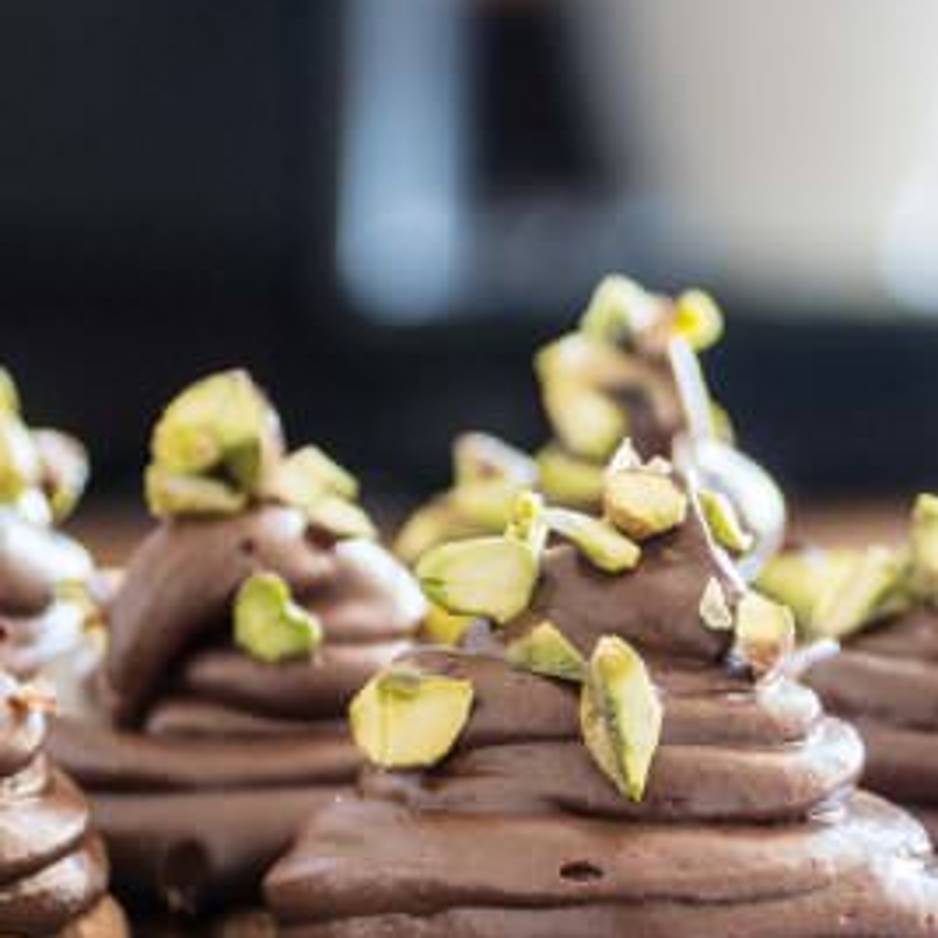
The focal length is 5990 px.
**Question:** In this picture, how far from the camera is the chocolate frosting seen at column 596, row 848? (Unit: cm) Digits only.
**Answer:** 56.5

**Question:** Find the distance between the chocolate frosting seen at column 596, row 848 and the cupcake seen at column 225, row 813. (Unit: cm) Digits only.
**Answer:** 7.0

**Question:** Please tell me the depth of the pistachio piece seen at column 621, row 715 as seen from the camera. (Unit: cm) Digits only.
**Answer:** 56.2

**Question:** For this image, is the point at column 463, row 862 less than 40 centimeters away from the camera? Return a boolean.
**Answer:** false

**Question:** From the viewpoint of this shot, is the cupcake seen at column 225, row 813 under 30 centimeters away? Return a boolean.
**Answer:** false

